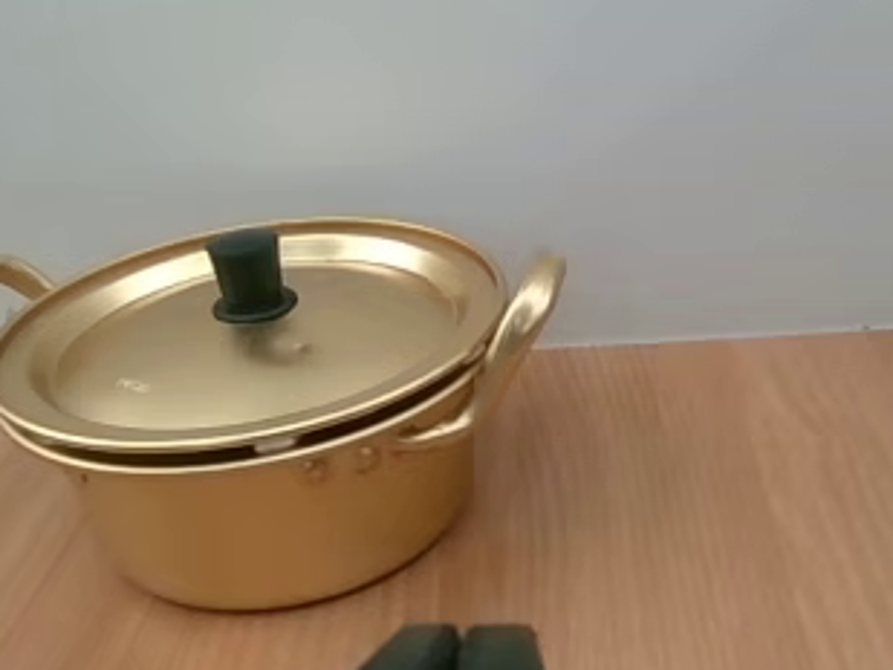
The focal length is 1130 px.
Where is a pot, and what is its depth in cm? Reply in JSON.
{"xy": [255, 480], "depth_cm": 31.8}
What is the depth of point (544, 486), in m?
0.41
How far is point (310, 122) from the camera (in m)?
0.46
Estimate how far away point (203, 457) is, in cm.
31.0
